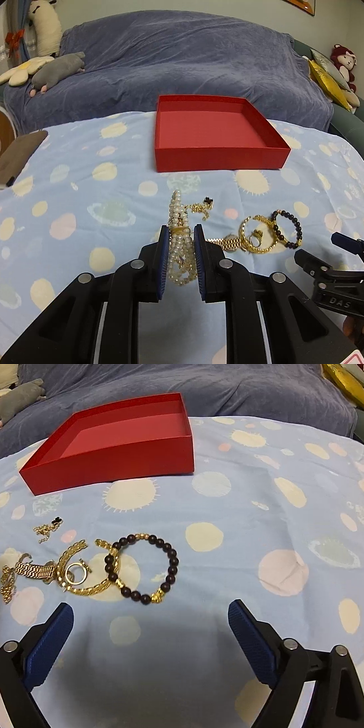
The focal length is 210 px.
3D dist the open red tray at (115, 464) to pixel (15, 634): 21.4 centimetres.
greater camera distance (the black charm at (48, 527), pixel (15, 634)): The black charm at (48, 527).
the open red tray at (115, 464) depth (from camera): 22.0 centimetres.
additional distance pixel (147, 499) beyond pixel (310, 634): 9.0 centimetres.
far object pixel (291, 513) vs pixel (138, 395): Pixel (138, 395).
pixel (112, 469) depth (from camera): 22.5 centimetres.
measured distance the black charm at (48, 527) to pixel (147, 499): 12.1 centimetres.
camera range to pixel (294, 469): 25.1 centimetres.
